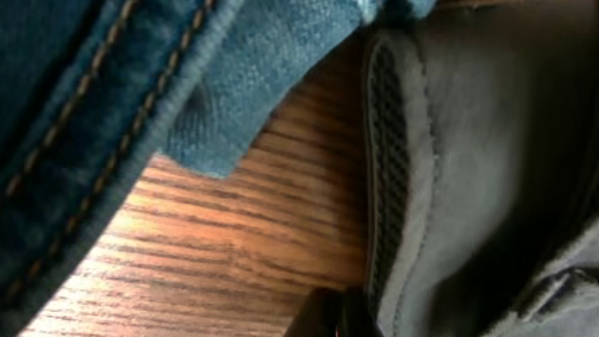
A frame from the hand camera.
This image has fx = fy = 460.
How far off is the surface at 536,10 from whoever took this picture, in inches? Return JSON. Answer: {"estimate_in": 2.9}
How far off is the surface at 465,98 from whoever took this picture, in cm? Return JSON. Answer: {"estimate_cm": 7.3}
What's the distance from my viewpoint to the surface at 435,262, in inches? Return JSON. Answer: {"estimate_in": 3.5}
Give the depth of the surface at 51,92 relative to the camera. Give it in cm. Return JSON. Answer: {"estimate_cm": 4.3}
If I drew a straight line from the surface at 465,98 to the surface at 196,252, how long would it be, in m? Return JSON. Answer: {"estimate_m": 0.056}
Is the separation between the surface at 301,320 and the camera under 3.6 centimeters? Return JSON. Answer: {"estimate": false}
